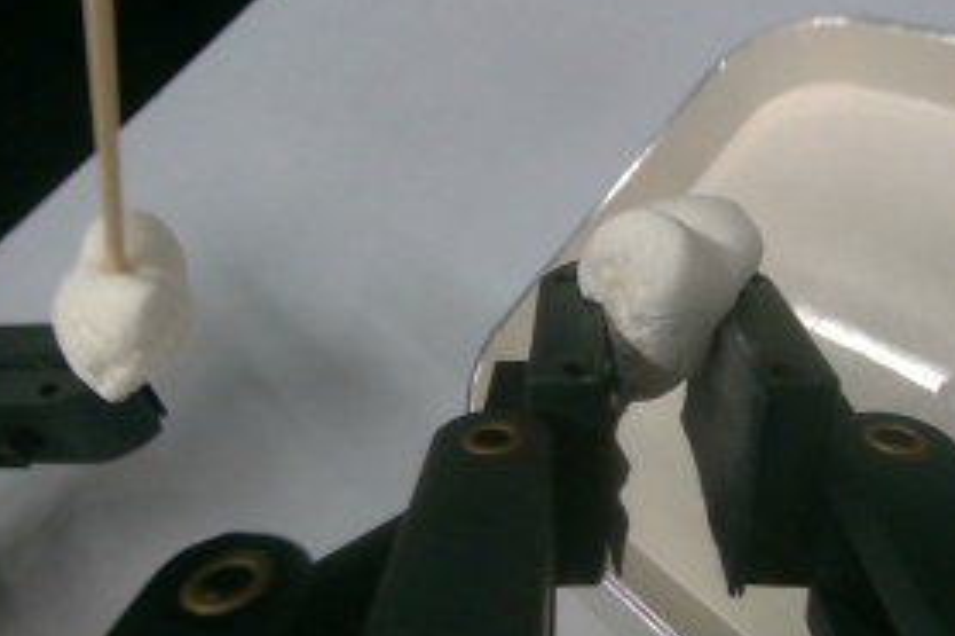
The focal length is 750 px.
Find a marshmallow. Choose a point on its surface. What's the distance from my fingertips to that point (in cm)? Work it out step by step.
Where the fingertips would meet: pixel (635, 328), depth ≈ 11.2 cm
Marshmallow: pixel (125, 311), depth ≈ 12.7 cm
Forward = object depth - fingertip depth = 12.7 - 11.2 = 1.5 cm
Right of the fingertips ≈ -8.6 cm
Down from the fingertips ≈ -0.2 cm
Distance = sqrt(forward^2 + right^2 + down^2) = sqrt(1.5^2 + (-8.6)^2 + (-0.2)^2) = 8.7 cm
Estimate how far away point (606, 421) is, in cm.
7.7
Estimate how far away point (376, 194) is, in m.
0.277
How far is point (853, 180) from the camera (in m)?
0.190
